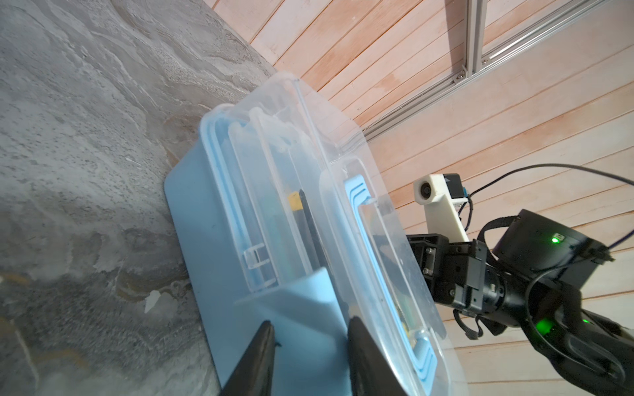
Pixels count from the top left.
**Is the robot's tool lined up with the light-blue tool kit box seen at (346, 275), allowing 41 millimetres of error? True or false?**
True

